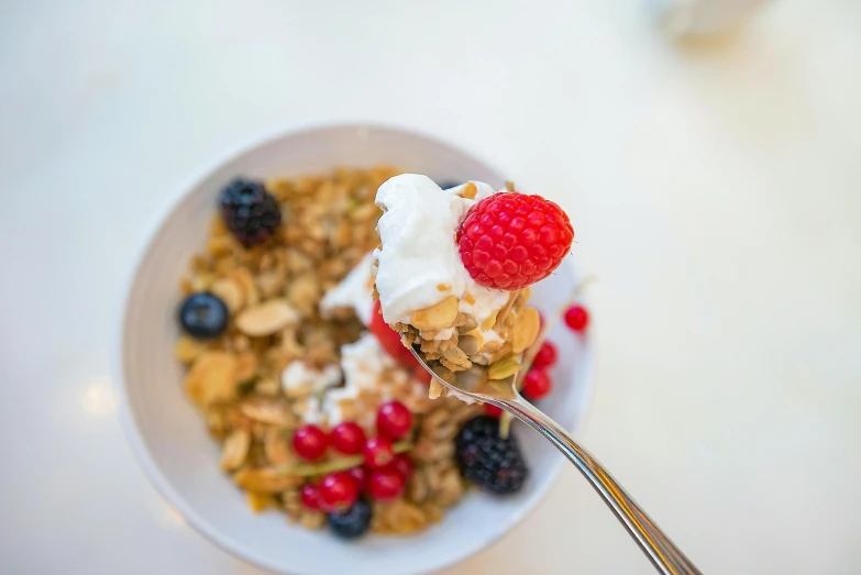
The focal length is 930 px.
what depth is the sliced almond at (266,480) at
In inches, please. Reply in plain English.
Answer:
From where the picture was taken, the sliced almond at (266,480) is about 10.6 inches away.
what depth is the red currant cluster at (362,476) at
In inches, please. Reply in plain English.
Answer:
From where the picture was taken, the red currant cluster at (362,476) is about 10.7 inches away.
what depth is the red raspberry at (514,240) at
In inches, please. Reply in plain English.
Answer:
From where the picture was taken, the red raspberry at (514,240) is about 7.8 inches away.
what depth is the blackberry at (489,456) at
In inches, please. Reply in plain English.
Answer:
From where the picture was taken, the blackberry at (489,456) is about 10.2 inches away.
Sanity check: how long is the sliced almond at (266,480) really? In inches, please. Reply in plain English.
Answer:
Measured end to end, the sliced almond at (266,480) is approximately 0.8 inches.
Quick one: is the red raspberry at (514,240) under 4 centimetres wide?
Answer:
Yes.
